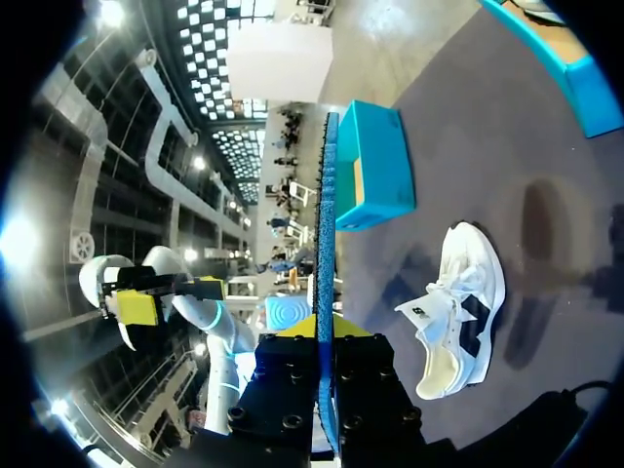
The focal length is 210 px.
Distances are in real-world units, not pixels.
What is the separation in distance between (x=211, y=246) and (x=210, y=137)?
3.888 m

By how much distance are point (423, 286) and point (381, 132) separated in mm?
385

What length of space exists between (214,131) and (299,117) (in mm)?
3049

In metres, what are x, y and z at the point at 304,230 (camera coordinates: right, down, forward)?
(-0.485, -0.205, 4.687)

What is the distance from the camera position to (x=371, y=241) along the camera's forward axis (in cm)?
68.5

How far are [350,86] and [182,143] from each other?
17.446 feet

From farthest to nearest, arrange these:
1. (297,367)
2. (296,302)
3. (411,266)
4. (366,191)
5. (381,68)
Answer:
(296,302), (381,68), (411,266), (366,191), (297,367)

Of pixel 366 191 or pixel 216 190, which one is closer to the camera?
pixel 366 191

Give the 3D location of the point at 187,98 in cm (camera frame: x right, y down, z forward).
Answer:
(-431.1, -438.7, 416.2)

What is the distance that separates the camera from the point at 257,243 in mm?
6396

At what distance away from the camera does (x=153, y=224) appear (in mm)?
4014

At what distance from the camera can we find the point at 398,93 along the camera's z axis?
5.284 ft

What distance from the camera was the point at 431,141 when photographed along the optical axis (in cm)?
37.5

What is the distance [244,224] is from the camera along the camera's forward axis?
6.814 metres

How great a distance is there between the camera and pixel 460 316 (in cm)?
22.4

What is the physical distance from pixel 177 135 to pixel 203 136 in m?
1.360

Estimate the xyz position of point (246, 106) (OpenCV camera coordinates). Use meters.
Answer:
(-2.557, -4.262, 5.224)

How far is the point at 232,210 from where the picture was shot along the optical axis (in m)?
6.708

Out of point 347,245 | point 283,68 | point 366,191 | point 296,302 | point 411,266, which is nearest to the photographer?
point 366,191

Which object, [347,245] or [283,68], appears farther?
[283,68]

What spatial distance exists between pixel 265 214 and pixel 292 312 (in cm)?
410.1

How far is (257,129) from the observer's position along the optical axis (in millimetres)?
5989

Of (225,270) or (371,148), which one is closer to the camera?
(371,148)
